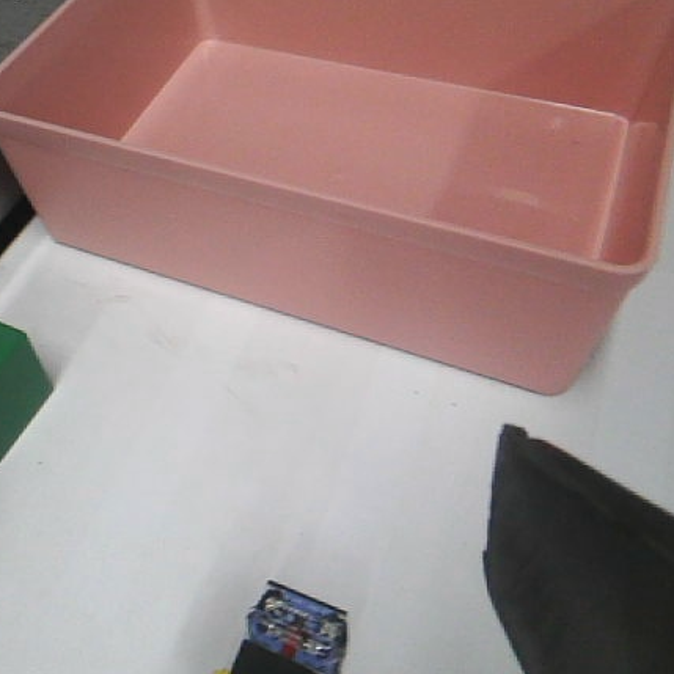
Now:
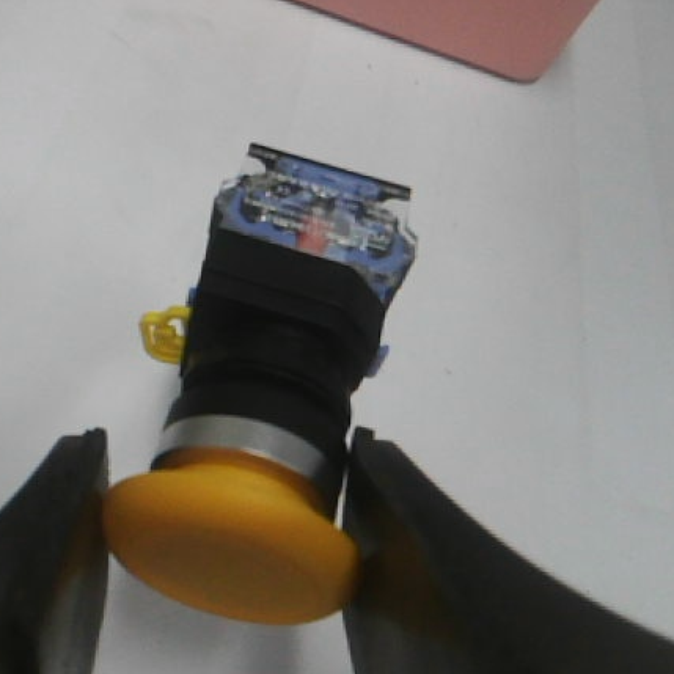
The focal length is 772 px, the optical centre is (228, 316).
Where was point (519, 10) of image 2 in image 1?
[524, 359]
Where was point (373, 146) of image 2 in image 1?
[407, 469]
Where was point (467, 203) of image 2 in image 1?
[480, 518]
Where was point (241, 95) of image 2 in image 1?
[310, 431]
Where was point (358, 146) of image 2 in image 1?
[396, 470]
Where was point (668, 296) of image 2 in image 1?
hidden
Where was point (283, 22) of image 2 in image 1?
[351, 360]
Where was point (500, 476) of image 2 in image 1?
out of view
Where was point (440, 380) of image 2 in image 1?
out of view
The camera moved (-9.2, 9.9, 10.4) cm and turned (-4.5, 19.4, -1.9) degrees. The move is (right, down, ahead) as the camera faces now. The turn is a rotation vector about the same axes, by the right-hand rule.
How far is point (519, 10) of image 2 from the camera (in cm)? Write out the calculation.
Match in image 1: (524, 359)
Lens distortion: small
Corrected for the turn = (524, 359) rotated by (4.5, -19.4, 1.9) degrees = (248, 302)
Parallax in y = 302 - 10 = 292 px
Pixels from centre = 302 - 316 = -14 px
Depth = (focal length · move down - pixels from centre · move ahead) / parallax = (772 · 9.9 - (-14) · 10.4) / 292 = (7642.8 - (-145.6)) / 292 = 7788.4 / 292 = 26.7 cm
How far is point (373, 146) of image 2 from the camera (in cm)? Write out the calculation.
Match in image 1: (407, 469)
Lens distortion: small
Corrected for the turn = (407, 469) rotated by (4.5, -19.4, 1.9) degrees = (137, 405)
Parallax in y = 405 - 146 = 259 px
Pixels from centre = 405 - 316 = 89 px
Depth = (focal length · move down - pixels from centre · move ahead) / parallax = (772 · 9.9 - 89 · 10.4) / 259 = (7642.8 - 925.6) / 259 = 6717.2 / 259 = 25.9 cm
